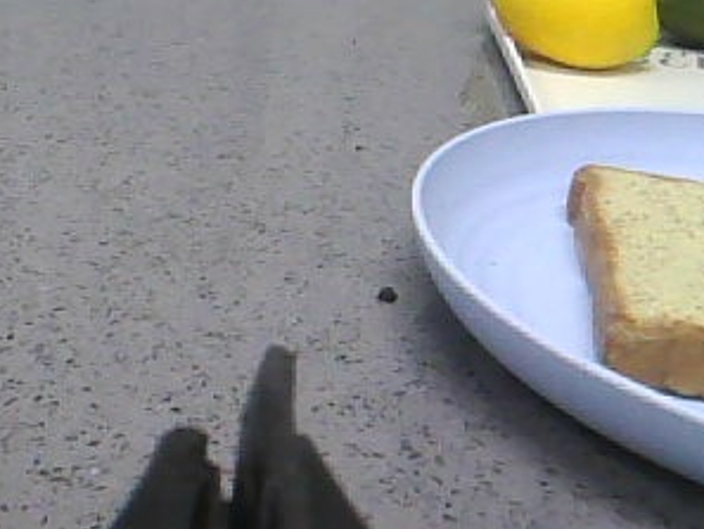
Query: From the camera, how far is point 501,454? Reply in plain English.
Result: The camera is separated from point 501,454 by 27.1 cm.
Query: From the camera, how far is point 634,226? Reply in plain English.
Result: The camera is separated from point 634,226 by 34.3 cm.
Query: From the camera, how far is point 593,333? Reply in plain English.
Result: The camera is separated from point 593,333 by 31.5 cm.
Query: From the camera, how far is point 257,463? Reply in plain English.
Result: The camera is separated from point 257,463 by 11.2 cm.
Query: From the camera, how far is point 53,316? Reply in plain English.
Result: The camera is separated from point 53,316 by 30.4 cm.
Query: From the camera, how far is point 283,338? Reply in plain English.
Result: The camera is separated from point 283,338 by 30.8 cm.
